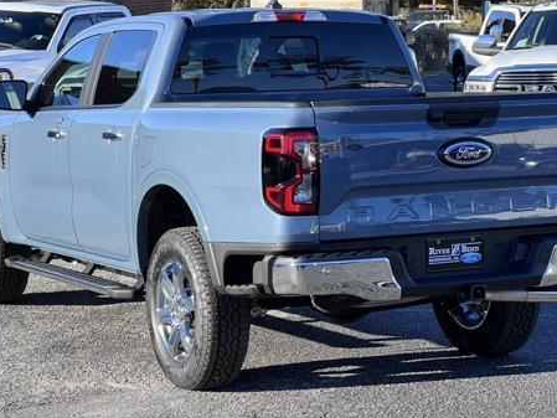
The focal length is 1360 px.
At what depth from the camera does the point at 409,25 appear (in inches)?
1803

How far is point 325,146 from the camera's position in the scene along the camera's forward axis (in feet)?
20.2

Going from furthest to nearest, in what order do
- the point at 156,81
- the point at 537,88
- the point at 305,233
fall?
the point at 537,88
the point at 156,81
the point at 305,233

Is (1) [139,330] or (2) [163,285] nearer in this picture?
(2) [163,285]

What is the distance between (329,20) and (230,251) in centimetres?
209

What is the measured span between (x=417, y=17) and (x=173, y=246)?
48064mm

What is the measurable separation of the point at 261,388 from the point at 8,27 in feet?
36.9

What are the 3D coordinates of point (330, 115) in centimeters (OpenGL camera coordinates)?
(24, 42, -617)

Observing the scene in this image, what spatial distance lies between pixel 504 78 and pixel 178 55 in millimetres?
7720

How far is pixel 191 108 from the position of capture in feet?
22.6

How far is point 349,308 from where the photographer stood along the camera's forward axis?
22.2 ft

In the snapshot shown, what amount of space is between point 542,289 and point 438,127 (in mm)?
1031

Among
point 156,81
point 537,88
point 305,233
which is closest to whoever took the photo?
point 305,233

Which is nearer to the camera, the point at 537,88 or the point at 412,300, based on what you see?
the point at 412,300

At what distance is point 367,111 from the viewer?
6260 millimetres

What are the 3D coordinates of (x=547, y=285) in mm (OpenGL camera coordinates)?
(1340, -383, -6770)

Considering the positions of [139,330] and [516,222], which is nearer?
[516,222]

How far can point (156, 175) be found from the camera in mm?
7027

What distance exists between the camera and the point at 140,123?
7259 millimetres

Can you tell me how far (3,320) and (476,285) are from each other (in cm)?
350

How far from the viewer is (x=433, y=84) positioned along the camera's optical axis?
2930 cm

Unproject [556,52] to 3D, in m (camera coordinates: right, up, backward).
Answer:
(3.02, 1.70, -14.72)

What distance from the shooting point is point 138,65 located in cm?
767
